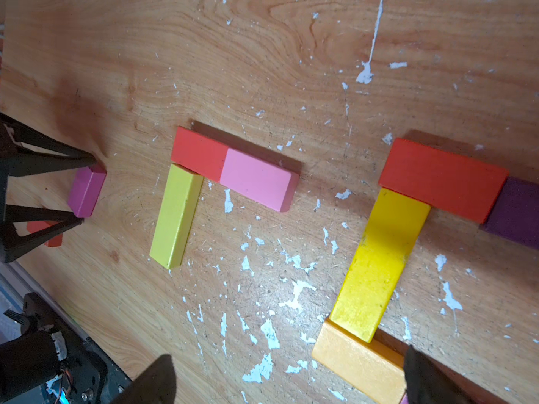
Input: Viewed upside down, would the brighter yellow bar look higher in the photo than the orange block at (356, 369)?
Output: No.
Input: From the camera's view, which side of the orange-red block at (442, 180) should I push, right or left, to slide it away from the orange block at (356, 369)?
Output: Left.
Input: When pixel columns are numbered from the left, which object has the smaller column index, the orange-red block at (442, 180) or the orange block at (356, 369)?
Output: The orange block.
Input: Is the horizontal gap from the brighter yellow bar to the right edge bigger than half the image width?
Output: No.
